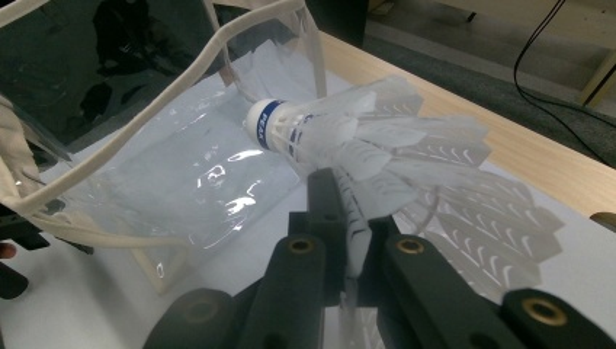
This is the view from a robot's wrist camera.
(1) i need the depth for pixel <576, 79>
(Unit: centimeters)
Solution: I'd say 137.9 centimeters.
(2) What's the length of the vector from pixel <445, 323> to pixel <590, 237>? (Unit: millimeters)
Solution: ~365 millimeters
